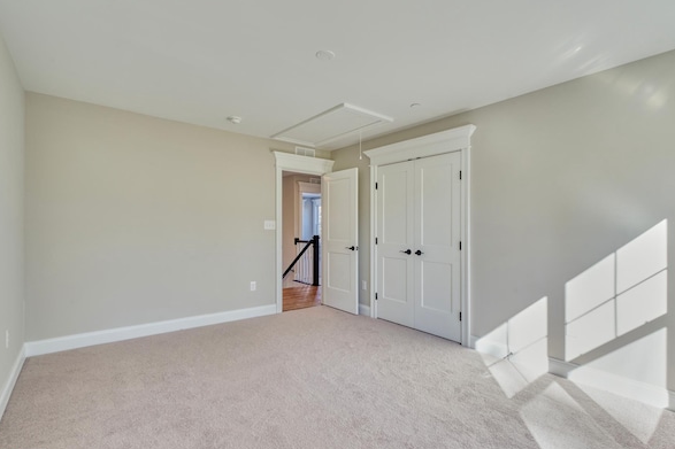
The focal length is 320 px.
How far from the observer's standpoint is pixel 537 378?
2718mm

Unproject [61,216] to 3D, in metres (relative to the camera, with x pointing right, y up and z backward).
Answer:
(-2.81, 0.08, -3.18)

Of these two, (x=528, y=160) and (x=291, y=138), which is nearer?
(x=528, y=160)

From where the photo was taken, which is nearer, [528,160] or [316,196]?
[528,160]

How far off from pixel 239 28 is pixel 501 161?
2.64 meters

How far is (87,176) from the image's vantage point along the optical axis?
3321 millimetres

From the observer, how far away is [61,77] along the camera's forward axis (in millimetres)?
2733

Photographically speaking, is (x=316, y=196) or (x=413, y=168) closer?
(x=413, y=168)

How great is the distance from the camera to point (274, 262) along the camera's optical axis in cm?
468

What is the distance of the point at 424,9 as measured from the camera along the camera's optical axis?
1.91 meters

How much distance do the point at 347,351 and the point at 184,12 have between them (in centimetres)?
308

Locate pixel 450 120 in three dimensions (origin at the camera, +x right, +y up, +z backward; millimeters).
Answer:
(1291, 1199, -3676)

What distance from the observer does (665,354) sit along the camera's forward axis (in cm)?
228

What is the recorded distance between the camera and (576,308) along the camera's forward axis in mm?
2709

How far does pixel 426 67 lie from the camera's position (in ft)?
8.48

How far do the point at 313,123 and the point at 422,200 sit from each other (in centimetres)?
165

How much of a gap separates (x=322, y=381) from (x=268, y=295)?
7.30 ft

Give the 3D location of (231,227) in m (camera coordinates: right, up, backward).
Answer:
(-1.45, -0.05, -4.31)

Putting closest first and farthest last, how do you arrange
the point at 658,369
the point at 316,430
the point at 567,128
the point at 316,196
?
1. the point at 316,430
2. the point at 658,369
3. the point at 567,128
4. the point at 316,196

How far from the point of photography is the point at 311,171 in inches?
200

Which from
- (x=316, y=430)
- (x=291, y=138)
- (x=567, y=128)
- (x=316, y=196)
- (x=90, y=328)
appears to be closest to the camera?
(x=316, y=430)

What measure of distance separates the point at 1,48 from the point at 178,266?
2.46 metres

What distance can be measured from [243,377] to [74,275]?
215 cm
